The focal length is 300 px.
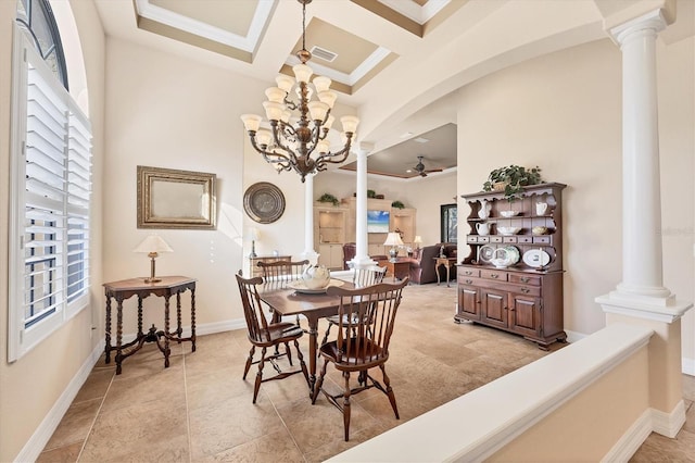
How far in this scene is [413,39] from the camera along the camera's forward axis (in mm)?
3209

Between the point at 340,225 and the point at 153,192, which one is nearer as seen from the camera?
the point at 153,192

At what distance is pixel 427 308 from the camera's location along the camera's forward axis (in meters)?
5.32

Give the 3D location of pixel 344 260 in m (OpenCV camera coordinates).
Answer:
(-0.08, 0.89, 9.38)

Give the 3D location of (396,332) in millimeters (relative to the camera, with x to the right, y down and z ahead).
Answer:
(646, 1312, 3977)

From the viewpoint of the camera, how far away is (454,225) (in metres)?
10.1

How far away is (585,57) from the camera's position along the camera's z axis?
3.45 meters

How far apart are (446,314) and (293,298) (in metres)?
3.18

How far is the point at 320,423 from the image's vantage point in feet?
6.71

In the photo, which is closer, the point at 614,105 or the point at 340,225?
the point at 614,105

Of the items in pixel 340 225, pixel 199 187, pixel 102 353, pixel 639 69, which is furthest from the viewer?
pixel 340 225

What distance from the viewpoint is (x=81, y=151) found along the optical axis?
8.20 feet

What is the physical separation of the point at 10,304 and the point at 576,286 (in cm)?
484

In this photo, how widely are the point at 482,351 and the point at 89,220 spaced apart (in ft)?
13.5

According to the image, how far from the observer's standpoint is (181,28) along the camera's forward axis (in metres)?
3.34

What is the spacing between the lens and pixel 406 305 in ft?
17.8

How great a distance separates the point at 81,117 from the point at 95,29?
109 cm

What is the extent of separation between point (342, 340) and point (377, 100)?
3.61 m

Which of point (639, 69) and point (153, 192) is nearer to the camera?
point (639, 69)

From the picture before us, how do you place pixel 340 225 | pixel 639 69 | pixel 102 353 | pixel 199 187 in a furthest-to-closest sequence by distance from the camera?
pixel 340 225 → pixel 199 187 → pixel 102 353 → pixel 639 69

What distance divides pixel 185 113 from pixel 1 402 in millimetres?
3177

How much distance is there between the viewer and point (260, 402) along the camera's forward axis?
229cm

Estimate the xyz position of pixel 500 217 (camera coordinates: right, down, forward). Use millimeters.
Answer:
(2054, -183, 4098)
